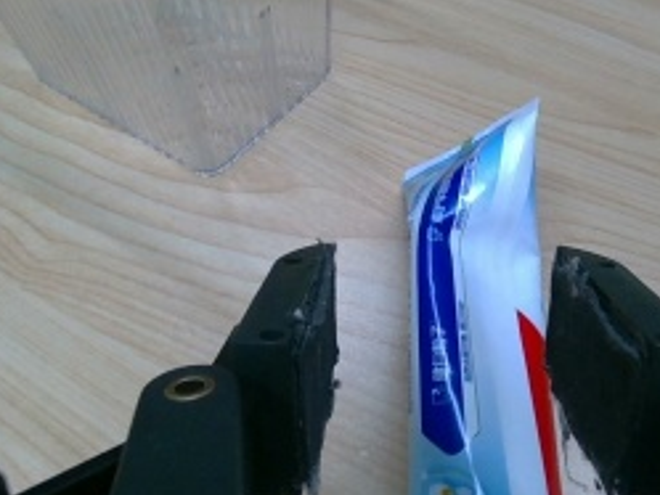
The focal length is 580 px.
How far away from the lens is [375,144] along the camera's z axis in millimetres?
232

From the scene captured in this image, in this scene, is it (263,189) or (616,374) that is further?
(263,189)

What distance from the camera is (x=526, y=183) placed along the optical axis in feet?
0.57

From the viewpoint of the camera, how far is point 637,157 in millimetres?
224

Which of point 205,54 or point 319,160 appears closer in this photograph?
point 205,54

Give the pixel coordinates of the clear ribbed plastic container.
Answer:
[165, 46]

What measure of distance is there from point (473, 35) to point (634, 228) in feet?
0.40

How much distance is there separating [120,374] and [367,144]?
0.12 m

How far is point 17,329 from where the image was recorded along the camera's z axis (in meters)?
0.19

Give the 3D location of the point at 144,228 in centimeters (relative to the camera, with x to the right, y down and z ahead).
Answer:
(-6.5, -0.6, 21.4)

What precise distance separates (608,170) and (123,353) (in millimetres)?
190

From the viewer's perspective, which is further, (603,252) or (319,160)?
(319,160)

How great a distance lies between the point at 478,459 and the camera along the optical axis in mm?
128

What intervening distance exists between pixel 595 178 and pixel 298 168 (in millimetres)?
117

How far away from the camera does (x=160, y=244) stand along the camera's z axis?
210 mm

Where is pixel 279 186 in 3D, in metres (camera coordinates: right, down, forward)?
(-0.018, -0.023, 0.222)

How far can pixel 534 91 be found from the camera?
0.809ft

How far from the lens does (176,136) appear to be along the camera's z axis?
0.700 ft
